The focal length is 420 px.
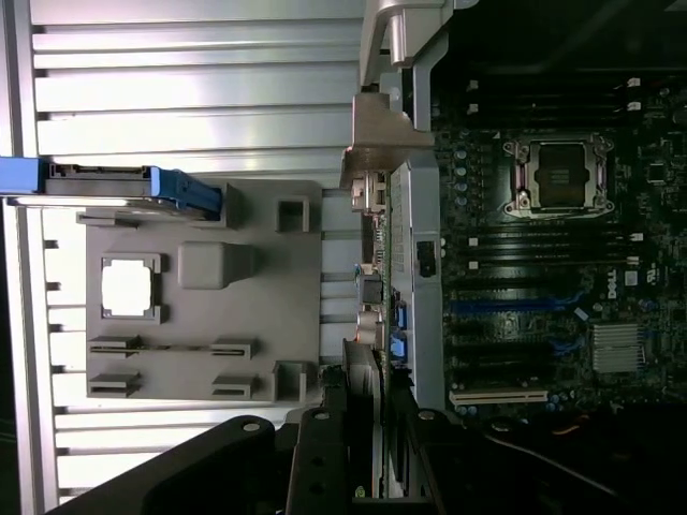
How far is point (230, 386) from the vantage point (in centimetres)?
37.5

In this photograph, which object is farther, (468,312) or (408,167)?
(468,312)

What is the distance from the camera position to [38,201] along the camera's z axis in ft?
0.811

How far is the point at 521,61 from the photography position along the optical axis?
359 millimetres

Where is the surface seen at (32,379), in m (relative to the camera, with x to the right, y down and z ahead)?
(-0.298, 0.112, 0.401)

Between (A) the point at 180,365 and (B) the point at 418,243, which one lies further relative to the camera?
(A) the point at 180,365

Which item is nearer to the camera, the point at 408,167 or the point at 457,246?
the point at 408,167

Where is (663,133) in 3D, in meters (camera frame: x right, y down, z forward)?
(0.294, -0.118, 0.382)

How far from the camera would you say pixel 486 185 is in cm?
37.8

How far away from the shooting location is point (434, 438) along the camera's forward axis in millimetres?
99

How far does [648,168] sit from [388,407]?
0.388 metres

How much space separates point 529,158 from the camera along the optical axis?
0.377 metres

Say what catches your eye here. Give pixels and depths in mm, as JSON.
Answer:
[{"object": "motherboard", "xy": [559, 247], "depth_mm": 382}, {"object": "gpu", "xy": [376, 160], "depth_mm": 134}]

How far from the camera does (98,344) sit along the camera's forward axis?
369 millimetres

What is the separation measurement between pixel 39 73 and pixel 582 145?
507mm

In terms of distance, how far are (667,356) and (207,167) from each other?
0.465m

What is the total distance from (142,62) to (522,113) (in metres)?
0.353

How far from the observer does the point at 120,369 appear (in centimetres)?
39.4
